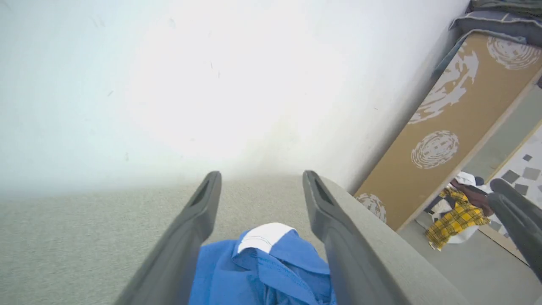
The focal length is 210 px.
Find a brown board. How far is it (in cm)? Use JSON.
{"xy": [444, 127], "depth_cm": 82.6}
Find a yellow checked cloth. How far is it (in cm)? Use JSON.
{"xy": [457, 216], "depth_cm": 114.1}
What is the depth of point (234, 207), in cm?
38.5
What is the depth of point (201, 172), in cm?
52.8
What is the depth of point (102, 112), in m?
0.35
